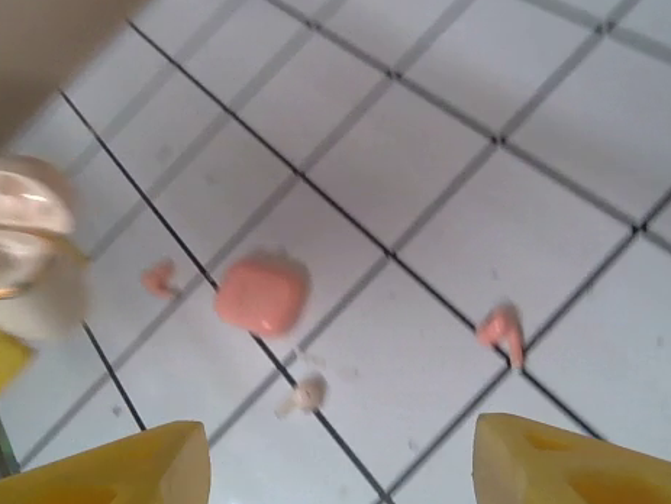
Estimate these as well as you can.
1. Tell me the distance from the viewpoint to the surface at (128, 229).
46.6 cm
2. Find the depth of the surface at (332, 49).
45.1 cm
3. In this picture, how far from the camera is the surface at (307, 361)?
36.0 cm
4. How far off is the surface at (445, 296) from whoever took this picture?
34.1 cm
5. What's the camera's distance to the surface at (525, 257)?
33.0 cm
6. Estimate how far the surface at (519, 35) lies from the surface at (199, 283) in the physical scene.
28.4 cm
